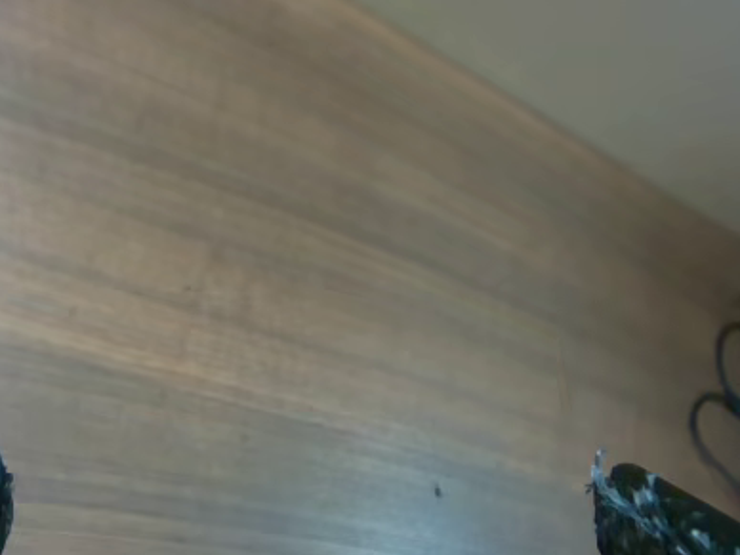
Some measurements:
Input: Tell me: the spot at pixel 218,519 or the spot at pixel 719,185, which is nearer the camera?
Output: spot at pixel 218,519
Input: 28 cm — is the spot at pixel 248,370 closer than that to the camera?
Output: No
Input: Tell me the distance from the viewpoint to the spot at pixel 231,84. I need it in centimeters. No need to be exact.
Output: 48
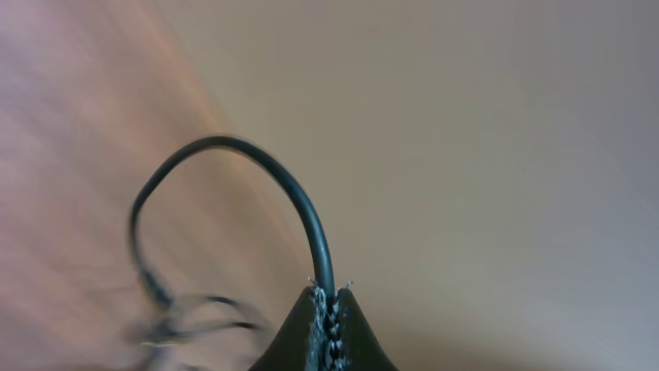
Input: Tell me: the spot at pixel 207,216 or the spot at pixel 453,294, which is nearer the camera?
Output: spot at pixel 207,216
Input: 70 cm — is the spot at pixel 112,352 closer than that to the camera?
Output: Yes
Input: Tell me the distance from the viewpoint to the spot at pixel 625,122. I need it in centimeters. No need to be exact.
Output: 41
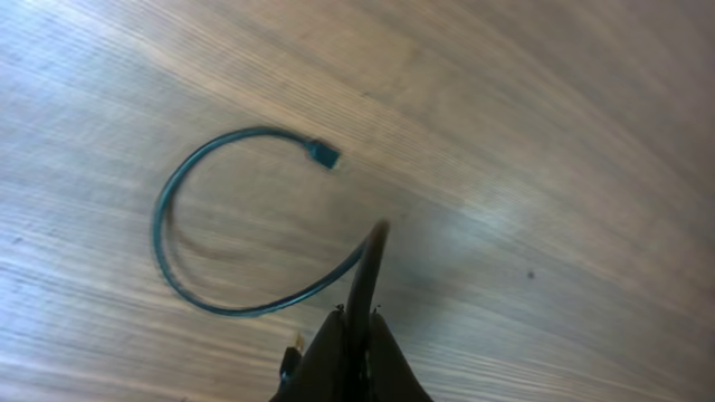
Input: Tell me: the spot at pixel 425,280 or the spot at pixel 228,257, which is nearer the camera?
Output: spot at pixel 228,257
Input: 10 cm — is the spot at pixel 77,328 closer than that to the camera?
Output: No
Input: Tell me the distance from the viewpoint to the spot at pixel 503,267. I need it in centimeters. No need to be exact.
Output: 36
